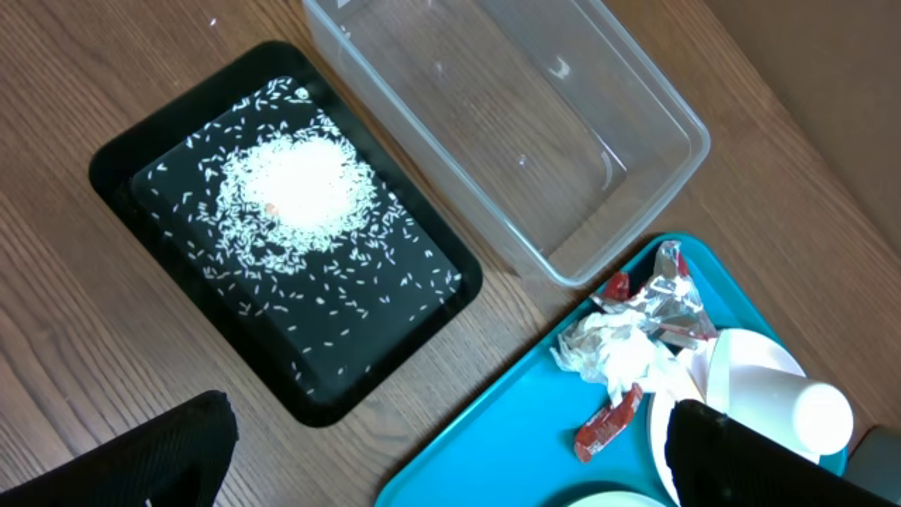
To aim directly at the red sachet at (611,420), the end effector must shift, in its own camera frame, down.
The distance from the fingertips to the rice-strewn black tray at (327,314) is 0.312 metres.
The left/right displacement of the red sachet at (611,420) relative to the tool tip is 0.143 metres right.
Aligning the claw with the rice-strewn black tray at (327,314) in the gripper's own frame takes 0.106 metres left and 0.144 metres down.
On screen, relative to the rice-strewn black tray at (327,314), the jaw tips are lower.
